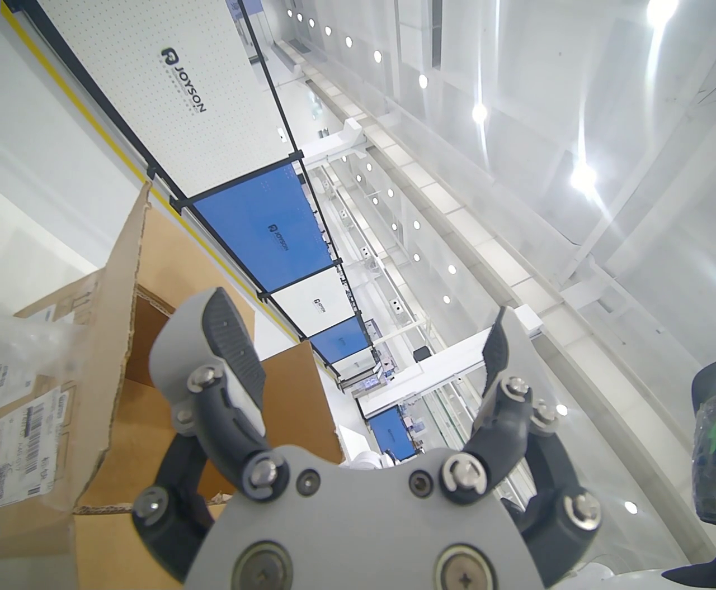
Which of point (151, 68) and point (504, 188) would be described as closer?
point (151, 68)

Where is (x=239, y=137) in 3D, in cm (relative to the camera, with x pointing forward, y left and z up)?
(208.8, 100.2, 127.2)

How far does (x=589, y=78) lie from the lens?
3191 millimetres

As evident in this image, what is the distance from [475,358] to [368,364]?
2410 millimetres

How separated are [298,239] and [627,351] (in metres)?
5.578

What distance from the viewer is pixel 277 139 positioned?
2207 mm

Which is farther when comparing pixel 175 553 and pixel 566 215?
pixel 566 215

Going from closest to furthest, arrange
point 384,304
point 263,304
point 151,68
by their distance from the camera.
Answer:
point 151,68, point 263,304, point 384,304

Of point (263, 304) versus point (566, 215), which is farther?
point (566, 215)

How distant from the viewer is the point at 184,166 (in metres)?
2.087

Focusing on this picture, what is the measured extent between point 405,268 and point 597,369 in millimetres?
4823

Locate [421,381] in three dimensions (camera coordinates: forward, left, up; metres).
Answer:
(6.147, -1.321, -1.984)

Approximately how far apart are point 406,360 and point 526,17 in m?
6.784

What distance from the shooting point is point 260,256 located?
3.047 meters

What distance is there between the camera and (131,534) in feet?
0.590

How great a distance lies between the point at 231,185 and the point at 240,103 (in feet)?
2.205

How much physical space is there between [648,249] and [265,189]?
502.3 centimetres

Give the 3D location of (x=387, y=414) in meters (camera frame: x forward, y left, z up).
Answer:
(6.343, -0.567, -2.857)

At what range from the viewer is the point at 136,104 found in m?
1.686

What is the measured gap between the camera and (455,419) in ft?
22.312

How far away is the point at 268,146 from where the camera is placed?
2.221 m

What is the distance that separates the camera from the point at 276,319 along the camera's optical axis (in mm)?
3835

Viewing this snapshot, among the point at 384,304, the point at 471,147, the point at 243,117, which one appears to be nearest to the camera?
the point at 243,117
